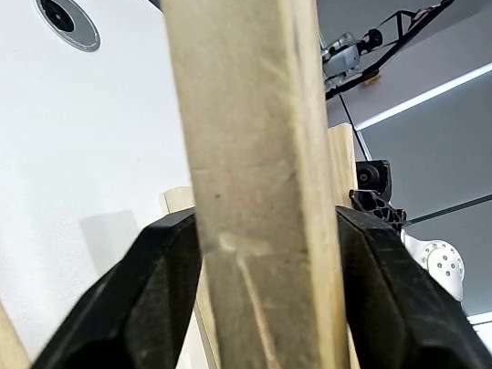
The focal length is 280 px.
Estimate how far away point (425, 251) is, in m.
0.318
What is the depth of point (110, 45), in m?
0.302
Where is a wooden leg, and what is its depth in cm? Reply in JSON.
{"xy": [265, 127], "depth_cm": 5.3}
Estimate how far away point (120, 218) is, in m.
0.234
